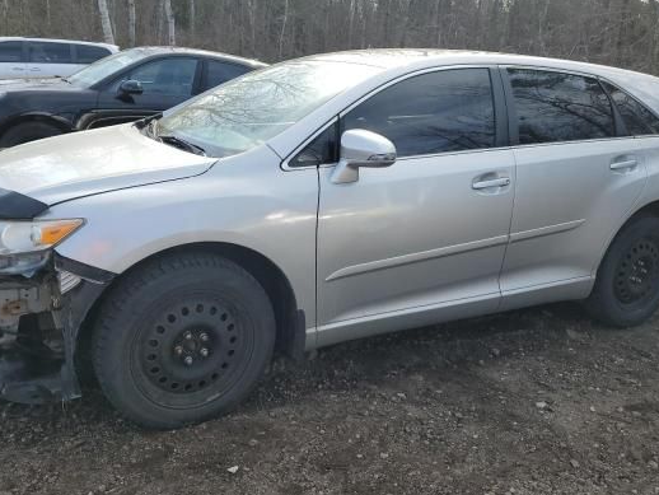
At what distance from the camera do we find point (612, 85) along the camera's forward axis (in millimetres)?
4152

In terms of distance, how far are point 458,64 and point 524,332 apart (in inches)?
68.2

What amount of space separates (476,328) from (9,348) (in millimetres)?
2666

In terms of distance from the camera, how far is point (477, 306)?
363 centimetres

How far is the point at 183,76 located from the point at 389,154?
17.3 feet

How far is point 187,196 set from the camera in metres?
2.79

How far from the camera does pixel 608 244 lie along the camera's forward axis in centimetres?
407

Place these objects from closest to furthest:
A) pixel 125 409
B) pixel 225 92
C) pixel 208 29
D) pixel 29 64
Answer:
pixel 125 409, pixel 225 92, pixel 29 64, pixel 208 29

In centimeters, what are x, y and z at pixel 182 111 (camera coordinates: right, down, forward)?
(-88, -81, 395)

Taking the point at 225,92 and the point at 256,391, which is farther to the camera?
the point at 225,92

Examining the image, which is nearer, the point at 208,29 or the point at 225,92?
the point at 225,92

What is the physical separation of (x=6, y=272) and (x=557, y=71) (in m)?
3.18

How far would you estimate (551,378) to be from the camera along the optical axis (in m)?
3.68

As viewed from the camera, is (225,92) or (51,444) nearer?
(51,444)

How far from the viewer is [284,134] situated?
10.2ft

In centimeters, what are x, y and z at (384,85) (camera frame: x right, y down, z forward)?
(28, -81, 333)

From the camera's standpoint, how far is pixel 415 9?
36934 millimetres

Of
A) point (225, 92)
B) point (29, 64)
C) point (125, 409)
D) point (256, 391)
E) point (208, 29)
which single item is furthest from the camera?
point (208, 29)

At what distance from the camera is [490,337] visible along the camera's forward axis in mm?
4096

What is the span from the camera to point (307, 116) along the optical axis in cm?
316

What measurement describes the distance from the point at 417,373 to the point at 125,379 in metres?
1.57

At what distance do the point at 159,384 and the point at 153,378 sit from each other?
45mm

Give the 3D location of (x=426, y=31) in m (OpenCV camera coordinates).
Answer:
(4.55, -10.11, 30.98)
